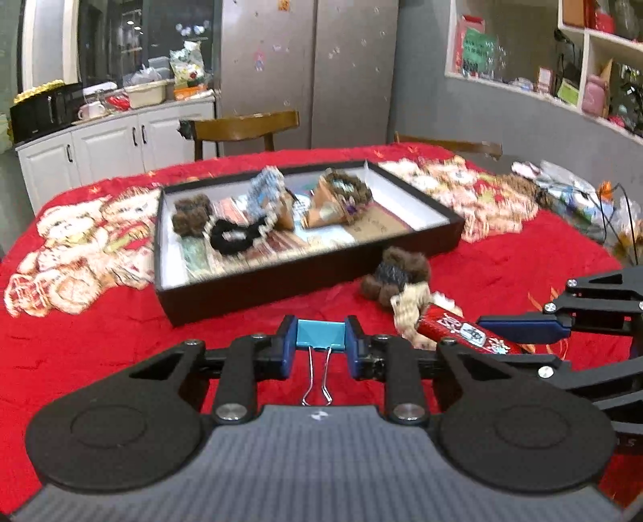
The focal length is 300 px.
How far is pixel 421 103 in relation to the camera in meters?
1.370

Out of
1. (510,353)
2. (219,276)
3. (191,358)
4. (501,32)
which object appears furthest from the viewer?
(501,32)

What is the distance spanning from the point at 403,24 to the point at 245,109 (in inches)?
40.02

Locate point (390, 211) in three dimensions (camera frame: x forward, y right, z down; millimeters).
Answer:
(391, 91, -55)

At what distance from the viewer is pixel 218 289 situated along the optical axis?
219mm

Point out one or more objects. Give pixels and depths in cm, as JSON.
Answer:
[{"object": "teal binder clip", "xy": [320, 336], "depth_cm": 13.7}, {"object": "lighter", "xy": [468, 331], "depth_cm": 15.0}, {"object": "black scrunchie", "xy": [233, 237], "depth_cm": 28.8}, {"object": "red cloth", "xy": [101, 333], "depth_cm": 20.0}]

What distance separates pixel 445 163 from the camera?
61.3cm

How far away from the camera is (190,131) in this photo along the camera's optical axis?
0.985 metres

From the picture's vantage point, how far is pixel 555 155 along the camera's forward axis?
798 millimetres

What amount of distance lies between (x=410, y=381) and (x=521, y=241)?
0.393m

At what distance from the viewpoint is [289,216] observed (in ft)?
1.108

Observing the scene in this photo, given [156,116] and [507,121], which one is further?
[156,116]

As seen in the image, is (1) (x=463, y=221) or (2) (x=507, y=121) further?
(2) (x=507, y=121)

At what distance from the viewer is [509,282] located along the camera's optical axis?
0.286m

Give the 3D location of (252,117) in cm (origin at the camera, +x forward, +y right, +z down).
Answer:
(103.4, -25.9, -51.0)

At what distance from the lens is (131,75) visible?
1447 millimetres

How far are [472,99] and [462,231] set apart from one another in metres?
1.136

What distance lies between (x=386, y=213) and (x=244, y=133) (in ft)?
2.859
